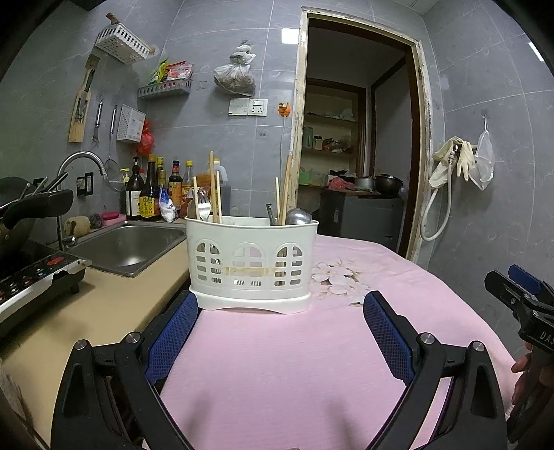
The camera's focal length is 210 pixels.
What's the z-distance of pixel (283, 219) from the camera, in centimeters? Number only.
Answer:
31.1
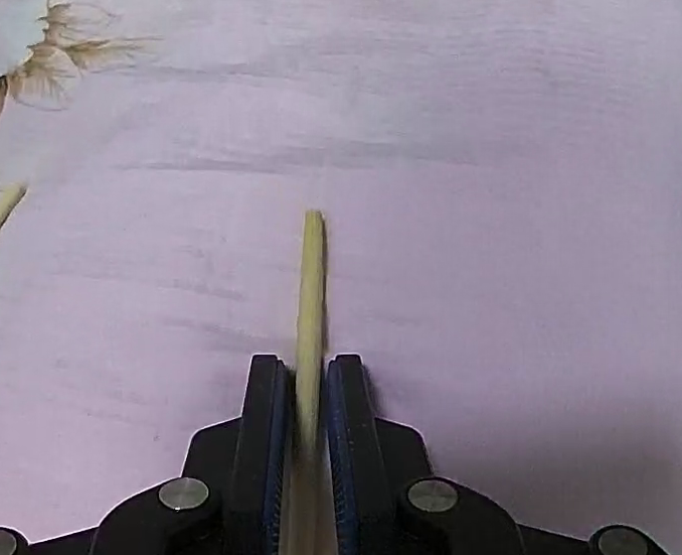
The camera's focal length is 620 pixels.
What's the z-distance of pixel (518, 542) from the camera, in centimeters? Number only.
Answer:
7.3
